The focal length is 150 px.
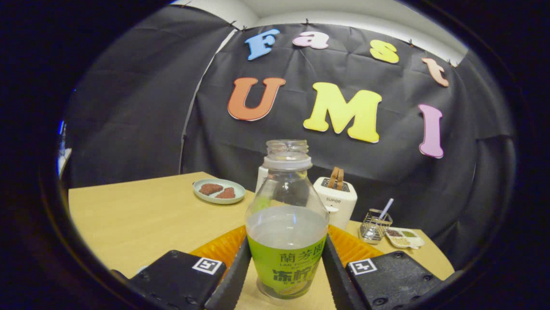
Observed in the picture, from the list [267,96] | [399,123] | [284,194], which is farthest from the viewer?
[267,96]

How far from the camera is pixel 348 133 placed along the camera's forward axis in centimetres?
58.8

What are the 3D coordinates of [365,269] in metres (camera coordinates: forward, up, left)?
(0.051, -0.074, -0.049)

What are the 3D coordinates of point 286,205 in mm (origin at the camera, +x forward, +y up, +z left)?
(101, -40, -7)

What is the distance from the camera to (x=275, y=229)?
0.308 feet

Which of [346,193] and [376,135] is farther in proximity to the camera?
[376,135]

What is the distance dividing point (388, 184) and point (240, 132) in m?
0.731

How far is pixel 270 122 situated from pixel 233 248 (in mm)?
654

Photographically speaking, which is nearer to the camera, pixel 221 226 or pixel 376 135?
pixel 221 226

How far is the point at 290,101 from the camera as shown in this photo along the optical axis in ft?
2.212

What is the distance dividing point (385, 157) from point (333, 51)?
2.308 feet

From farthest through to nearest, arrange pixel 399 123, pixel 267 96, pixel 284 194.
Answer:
pixel 267 96
pixel 399 123
pixel 284 194

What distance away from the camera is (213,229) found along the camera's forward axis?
13.35 inches

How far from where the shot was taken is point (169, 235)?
251 millimetres

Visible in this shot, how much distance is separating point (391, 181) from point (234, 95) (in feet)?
2.974

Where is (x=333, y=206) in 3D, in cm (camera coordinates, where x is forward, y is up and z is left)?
(36.4, -15.4, -15.1)

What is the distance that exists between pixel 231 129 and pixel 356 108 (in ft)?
1.982

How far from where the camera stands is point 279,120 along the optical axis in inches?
26.94

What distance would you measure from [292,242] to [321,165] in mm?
557

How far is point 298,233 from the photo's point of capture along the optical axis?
0.091 meters

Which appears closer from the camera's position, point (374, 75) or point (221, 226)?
point (221, 226)

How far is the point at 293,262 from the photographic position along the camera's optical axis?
8.6 centimetres

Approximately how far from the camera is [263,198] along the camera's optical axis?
0.109 m
